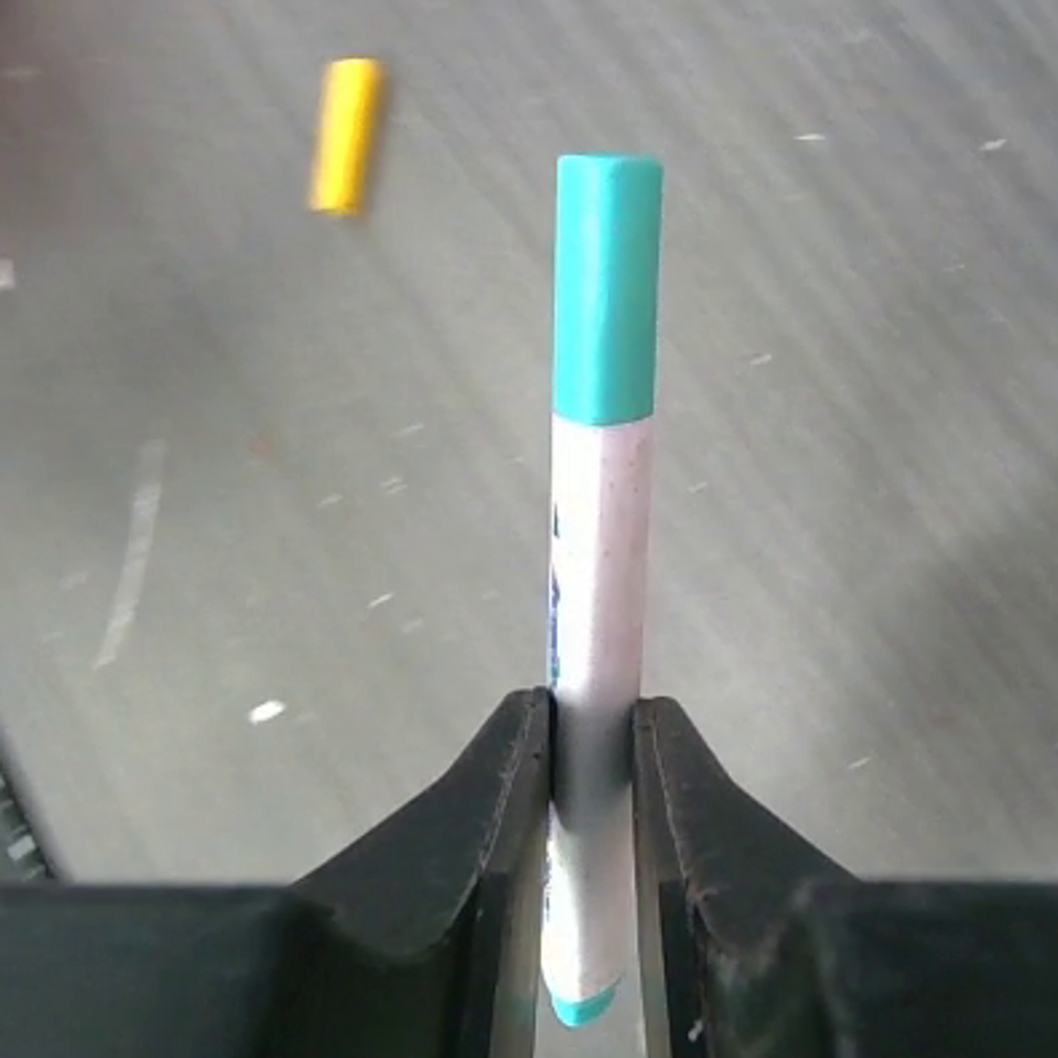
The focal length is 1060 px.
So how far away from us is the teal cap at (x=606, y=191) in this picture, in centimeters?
Approximately 11.4 centimeters

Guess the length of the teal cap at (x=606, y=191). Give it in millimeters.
Approximately 29 millimeters

